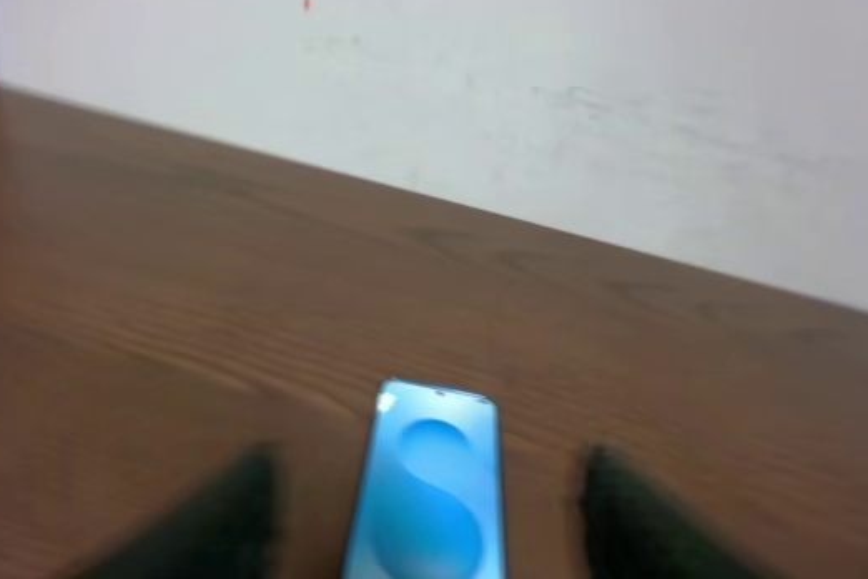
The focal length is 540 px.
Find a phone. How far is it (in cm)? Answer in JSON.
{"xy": [426, 526], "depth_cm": 26.2}
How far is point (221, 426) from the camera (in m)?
0.290
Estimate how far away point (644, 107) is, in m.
0.538
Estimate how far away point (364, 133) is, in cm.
58.1
